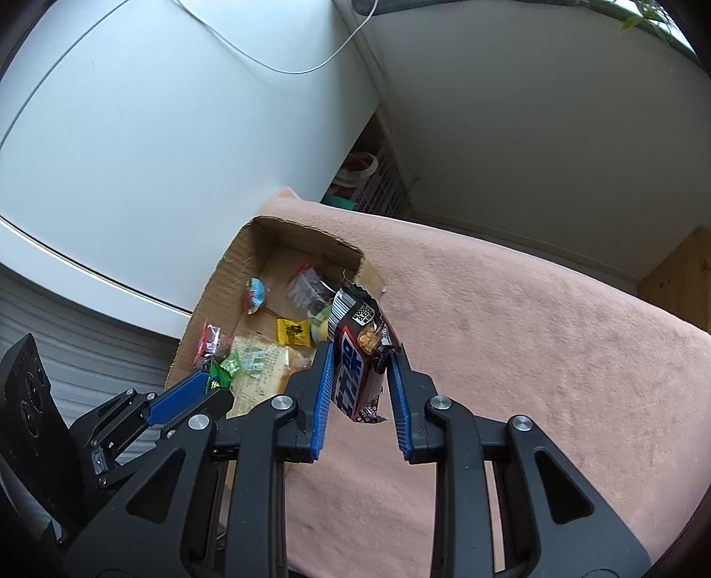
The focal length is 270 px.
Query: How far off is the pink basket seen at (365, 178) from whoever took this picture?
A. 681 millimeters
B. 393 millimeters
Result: A. 681 millimeters
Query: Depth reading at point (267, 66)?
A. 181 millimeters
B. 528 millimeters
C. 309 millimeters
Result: C. 309 millimeters
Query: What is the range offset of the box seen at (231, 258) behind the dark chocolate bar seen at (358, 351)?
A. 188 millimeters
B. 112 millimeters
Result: A. 188 millimeters
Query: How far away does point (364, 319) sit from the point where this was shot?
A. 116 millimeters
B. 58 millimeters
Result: A. 116 millimeters
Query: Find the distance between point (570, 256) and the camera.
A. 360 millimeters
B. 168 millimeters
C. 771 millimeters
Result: C. 771 millimeters
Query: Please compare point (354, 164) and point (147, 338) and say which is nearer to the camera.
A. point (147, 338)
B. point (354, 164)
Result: A. point (147, 338)
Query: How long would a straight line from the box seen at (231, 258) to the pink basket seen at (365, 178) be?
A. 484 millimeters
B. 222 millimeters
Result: A. 484 millimeters
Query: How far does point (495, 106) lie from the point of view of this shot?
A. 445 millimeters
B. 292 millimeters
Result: A. 445 millimeters
